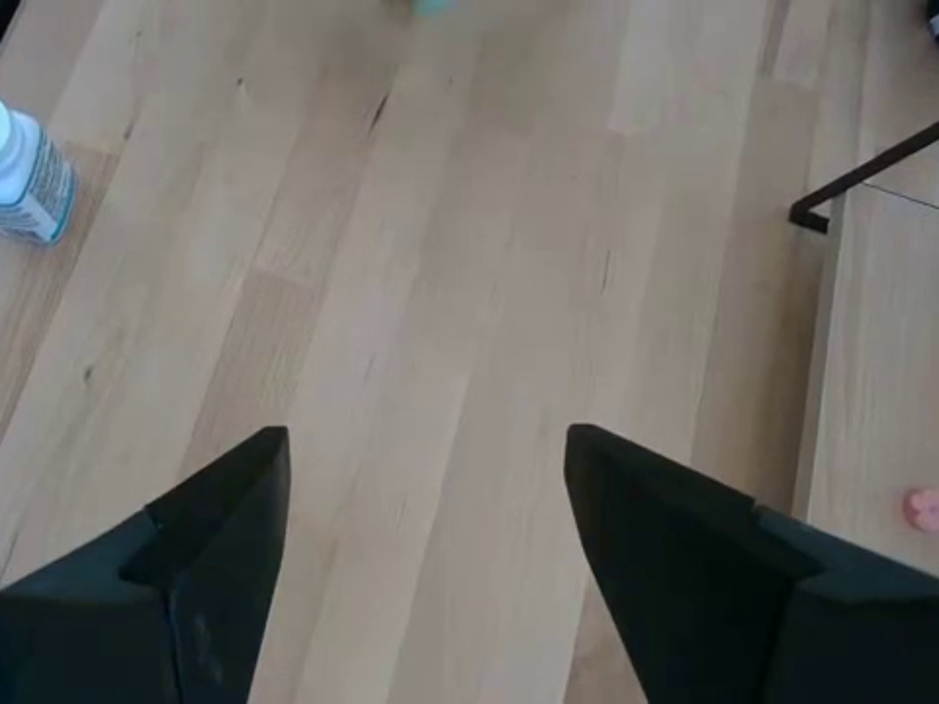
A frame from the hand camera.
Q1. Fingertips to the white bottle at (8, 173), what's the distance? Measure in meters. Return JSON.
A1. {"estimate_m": 0.290}

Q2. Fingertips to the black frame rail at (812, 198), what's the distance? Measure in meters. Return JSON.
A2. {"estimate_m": 0.409}

